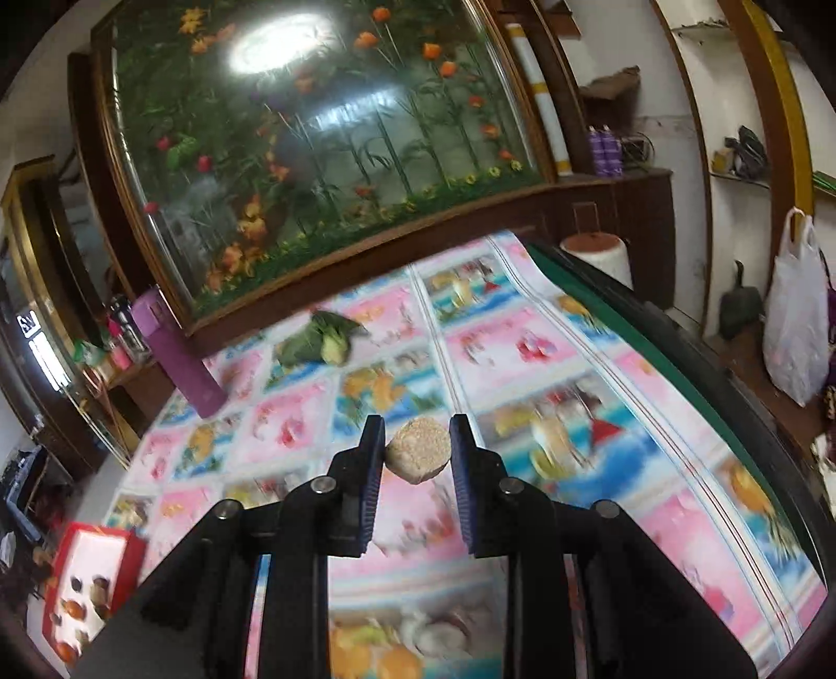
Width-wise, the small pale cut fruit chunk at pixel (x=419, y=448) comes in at 2.2 cm.
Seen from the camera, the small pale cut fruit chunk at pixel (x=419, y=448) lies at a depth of 11.5 cm.
